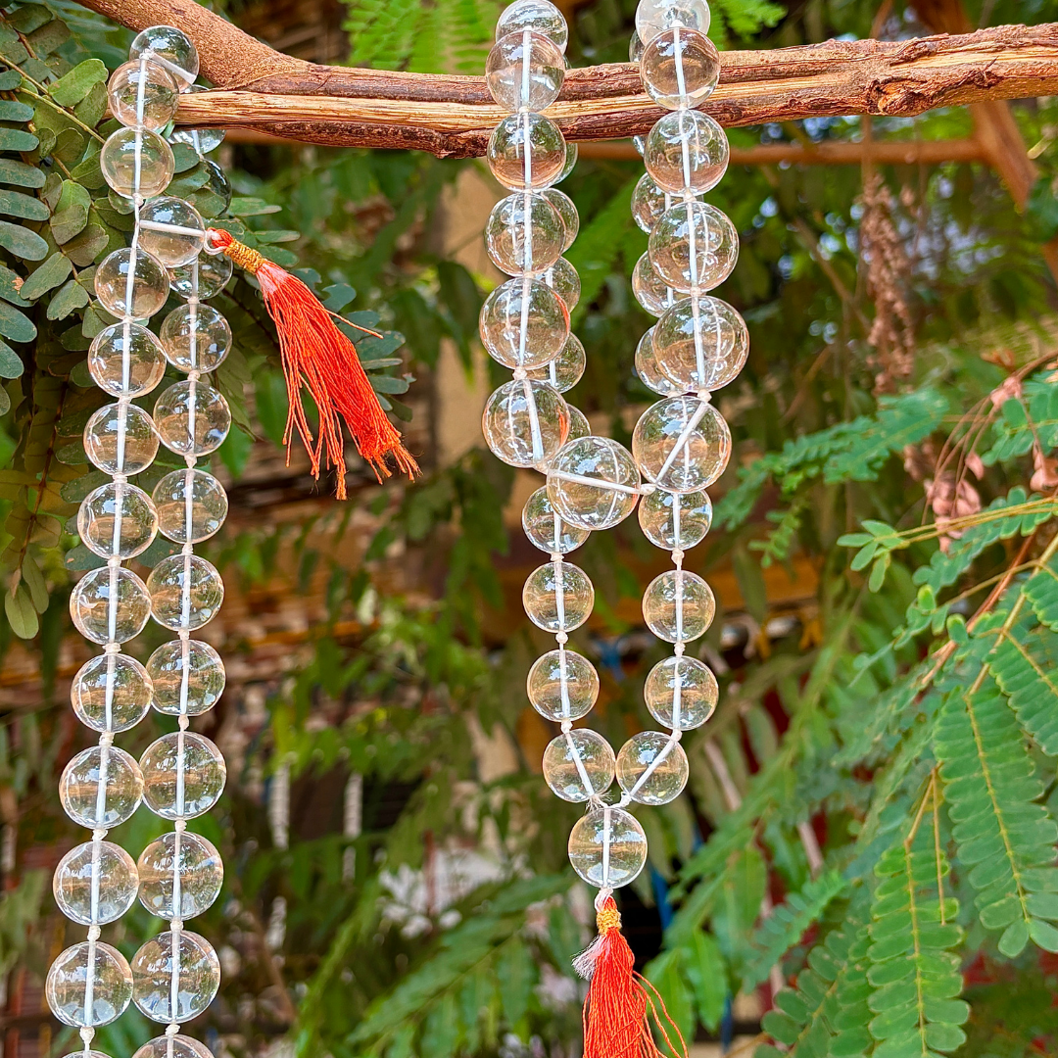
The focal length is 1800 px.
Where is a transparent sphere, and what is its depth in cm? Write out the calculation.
Pixel: (682, 445)
Edge pixels: (632, 436), (730, 452)
Apparent size = √((730 − 632)² + (452 − 436)²) = 99 px
Actual size ≈ 1.4 cm
Distance from the camera = focal length × actual size / apparent size = 1800 × 1.4 / 99 = 25.5 cm
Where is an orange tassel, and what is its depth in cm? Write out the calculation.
Pixel: (319, 371)
Edge pixels: (216, 227), (381, 479)
Apparent size = √((381 − 216)² + (479 − 227)²) = 301 px
Actual size ≈ 4.4 cm
Distance from the camera = focal length × actual size / apparent size = 1800 × 4.4 / 301 = 26.3 cm
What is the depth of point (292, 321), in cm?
25.7
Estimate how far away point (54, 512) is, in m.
0.284
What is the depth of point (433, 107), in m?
0.261
